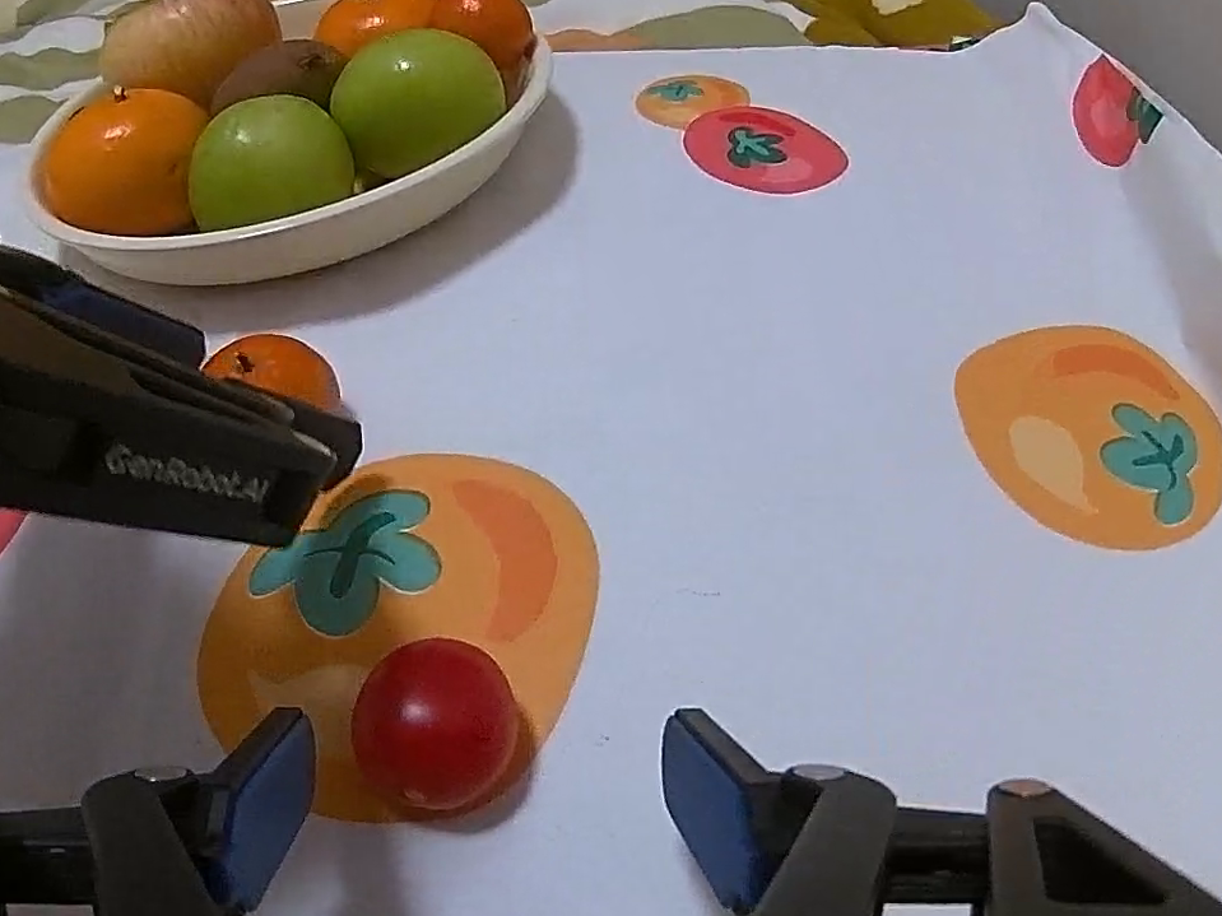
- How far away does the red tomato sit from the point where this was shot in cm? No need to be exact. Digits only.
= 17
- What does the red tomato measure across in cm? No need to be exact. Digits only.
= 3
